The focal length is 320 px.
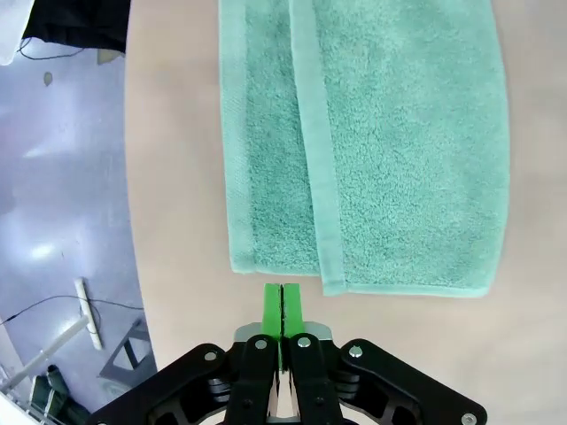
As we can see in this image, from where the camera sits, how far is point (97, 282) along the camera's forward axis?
1.529 m

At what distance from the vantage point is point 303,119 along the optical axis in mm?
205

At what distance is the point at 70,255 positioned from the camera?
1.525m

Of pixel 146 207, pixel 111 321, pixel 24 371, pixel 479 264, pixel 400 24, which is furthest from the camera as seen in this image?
pixel 111 321

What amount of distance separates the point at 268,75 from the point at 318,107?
40mm

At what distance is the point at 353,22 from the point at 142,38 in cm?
16.3

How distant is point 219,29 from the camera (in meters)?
0.199

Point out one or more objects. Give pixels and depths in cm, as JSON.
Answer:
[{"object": "towel", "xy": [372, 150], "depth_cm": 20.2}]

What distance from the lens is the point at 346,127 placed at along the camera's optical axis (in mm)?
201

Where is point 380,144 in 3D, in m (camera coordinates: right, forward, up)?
(0.063, 0.199, 0.048)

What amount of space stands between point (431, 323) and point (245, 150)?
0.642ft

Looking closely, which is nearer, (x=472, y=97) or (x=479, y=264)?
(x=472, y=97)

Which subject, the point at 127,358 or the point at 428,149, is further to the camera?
the point at 127,358

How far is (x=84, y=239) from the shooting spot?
4.786 ft

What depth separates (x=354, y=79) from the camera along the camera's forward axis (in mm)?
191

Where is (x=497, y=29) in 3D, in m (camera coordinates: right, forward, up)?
(0.146, 0.156, 0.128)

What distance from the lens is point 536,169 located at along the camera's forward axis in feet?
0.583

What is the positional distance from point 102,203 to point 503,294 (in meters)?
1.548
